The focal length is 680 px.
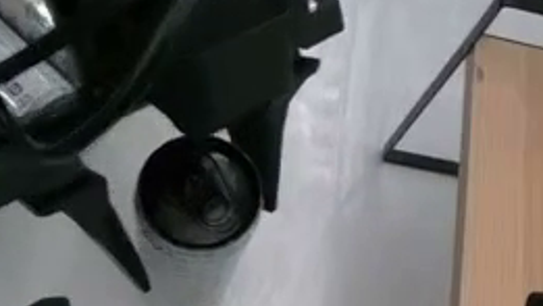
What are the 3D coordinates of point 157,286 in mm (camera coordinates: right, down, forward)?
(-60, 70, 346)

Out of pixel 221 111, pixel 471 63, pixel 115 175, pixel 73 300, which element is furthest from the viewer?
pixel 115 175

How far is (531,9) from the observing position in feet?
1.11

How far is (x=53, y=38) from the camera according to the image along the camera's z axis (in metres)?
0.25

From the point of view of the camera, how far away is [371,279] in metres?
0.45

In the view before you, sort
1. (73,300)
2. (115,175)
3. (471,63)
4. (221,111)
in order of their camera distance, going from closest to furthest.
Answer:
1. (221,111)
2. (471,63)
3. (73,300)
4. (115,175)

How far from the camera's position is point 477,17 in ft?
1.85

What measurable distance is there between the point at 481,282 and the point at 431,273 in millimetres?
160

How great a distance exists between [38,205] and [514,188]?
218 millimetres

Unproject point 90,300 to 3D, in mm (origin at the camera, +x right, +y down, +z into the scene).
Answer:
(-114, 93, 415)

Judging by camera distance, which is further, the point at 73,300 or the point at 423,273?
the point at 423,273

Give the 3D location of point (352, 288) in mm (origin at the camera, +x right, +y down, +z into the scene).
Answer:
(54, 91, 448)

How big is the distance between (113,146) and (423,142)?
223 mm

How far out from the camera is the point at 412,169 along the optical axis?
1.621ft

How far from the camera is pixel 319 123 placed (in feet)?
1.63

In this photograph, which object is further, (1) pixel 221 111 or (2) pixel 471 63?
(2) pixel 471 63

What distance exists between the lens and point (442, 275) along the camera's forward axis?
46.2 centimetres

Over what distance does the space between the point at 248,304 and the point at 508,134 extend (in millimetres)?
192

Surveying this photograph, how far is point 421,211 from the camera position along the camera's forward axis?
48.1 centimetres

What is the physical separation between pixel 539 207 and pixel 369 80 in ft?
0.71

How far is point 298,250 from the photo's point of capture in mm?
453

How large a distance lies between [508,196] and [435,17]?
10.43 inches
